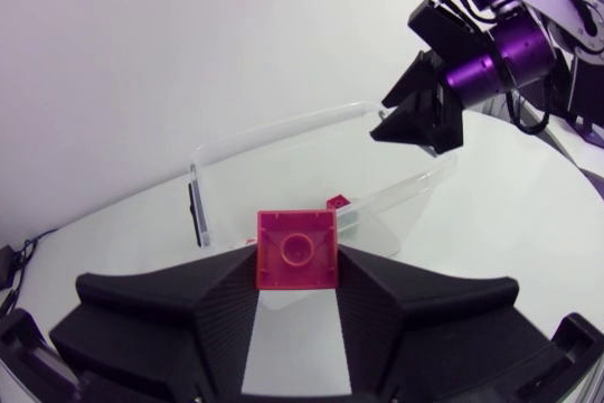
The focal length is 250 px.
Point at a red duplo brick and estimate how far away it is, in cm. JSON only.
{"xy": [299, 249], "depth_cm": 9.8}
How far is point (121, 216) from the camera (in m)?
0.47
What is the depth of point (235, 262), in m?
0.07
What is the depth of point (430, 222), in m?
0.40
